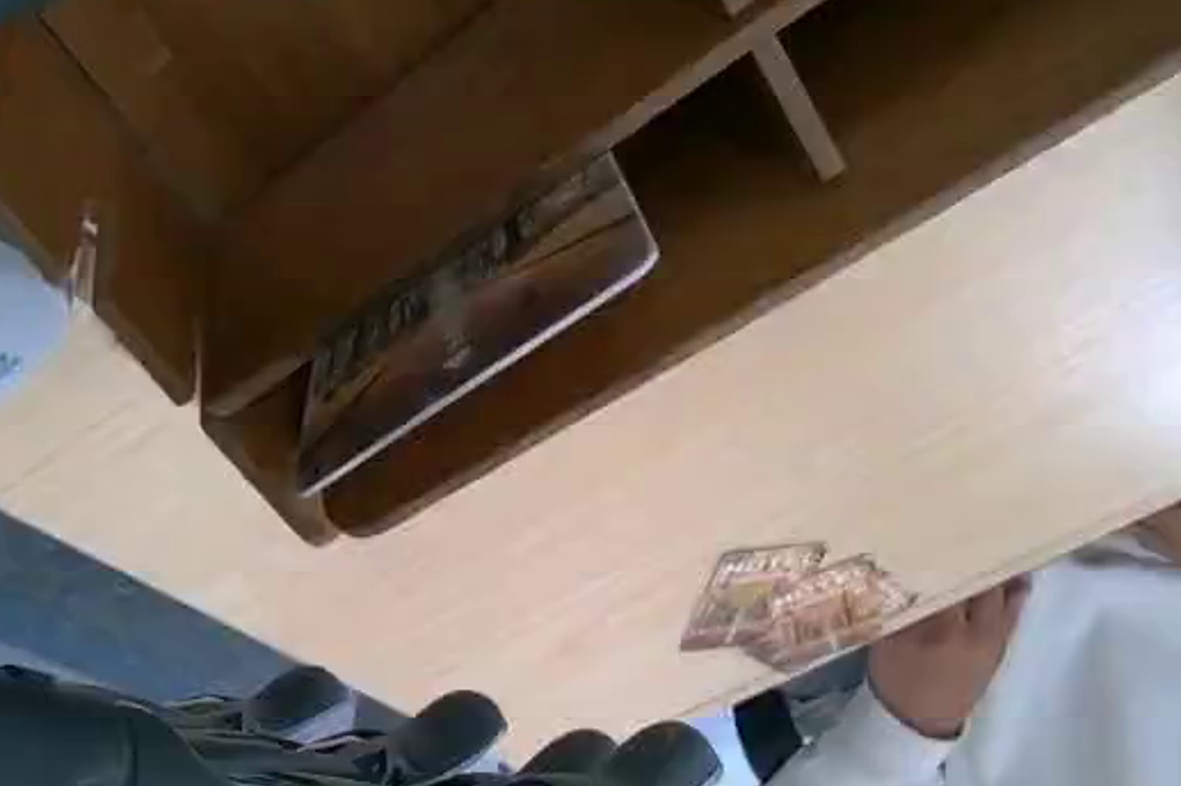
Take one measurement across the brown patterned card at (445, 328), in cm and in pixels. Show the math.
Physical size ≈ 5.6 cm
Edge pixels: (300, 424), (638, 202)
Apparent size = √((638 - 300)² + (424 - 202)²) = 404 px
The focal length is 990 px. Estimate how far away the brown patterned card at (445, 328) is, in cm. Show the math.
Depth = focal length · physical size / apparent size = 990 · 5.6 / 404 = 13.7 cm
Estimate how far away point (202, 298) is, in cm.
18.4
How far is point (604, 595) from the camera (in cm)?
46.8
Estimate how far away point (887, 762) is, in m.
0.782
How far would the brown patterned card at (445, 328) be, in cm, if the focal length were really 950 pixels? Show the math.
Depth = focal length · physical size / apparent size = 950 · 5.6 / 404 = 13.2 cm
